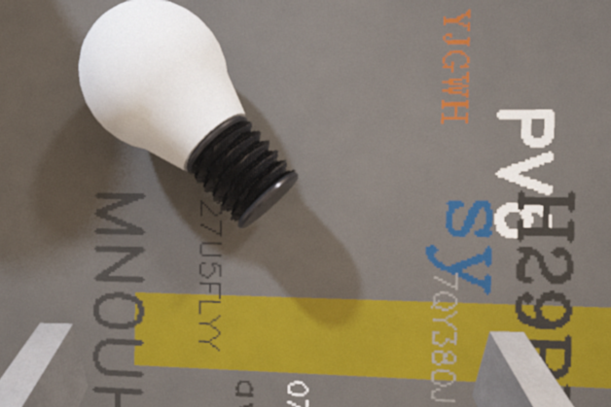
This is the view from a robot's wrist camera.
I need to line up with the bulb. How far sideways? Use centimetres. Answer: left by 2.9
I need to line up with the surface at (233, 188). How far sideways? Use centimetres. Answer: left by 1.4
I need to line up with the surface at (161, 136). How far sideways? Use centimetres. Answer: left by 3.6
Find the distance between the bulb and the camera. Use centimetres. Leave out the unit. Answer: 13.6
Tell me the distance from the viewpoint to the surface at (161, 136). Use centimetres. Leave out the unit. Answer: 14.1
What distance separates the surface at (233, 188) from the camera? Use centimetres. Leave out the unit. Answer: 14.1
